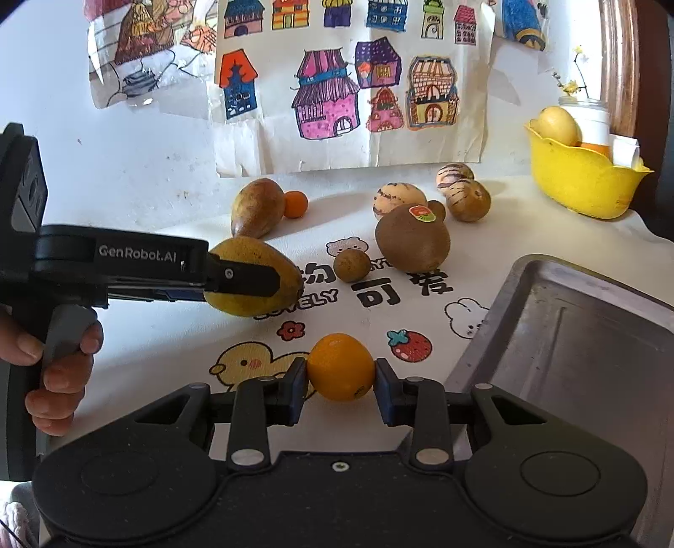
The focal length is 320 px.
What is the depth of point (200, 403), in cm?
7.7
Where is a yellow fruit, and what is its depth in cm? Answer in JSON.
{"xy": [556, 125], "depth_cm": 27.2}
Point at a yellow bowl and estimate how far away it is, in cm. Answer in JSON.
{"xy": [586, 181], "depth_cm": 28.5}
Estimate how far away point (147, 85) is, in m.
0.243
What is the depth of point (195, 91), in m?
0.269
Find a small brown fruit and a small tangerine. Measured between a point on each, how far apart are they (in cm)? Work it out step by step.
Small brown fruit: pixel (352, 264), depth ≈ 23.5 cm
Small tangerine: pixel (295, 203), depth ≈ 32.9 cm
Difference in the image plane ≈ 9.4 cm
Depth difference = 32.9 − 23.5 = 9.4 cm
Distance = √(difference in the image plane² + depth difference²) = √(9.4² + 9.4²) = 13.3 cm
